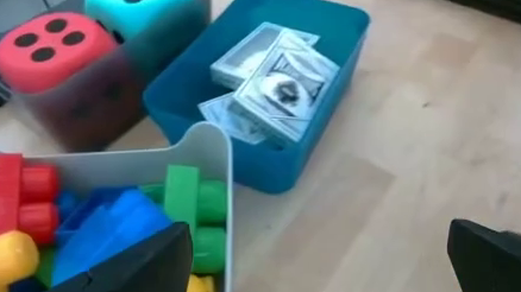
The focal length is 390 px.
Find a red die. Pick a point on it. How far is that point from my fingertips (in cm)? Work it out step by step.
Where the fingertips would meet: at (318, 233), depth ≈ 11.0 cm
Red die: at (48, 49), depth ≈ 28.5 cm
Ahead = object depth - fingertip depth = 28.5 - 11.0 = 17.5 cm
Right of the fingertips ≈ -18.5 cm
Down from the fingertips ≈ -10.7 cm
Distance = √(ahead² + right² + down²) = √(17.5² + (-18.5)² + (-10.7)²) = 27.6 cm
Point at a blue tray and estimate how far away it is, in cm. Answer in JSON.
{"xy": [270, 166], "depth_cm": 26.8}
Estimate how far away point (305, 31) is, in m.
0.37
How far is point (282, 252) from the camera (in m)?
0.28
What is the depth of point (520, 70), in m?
0.40
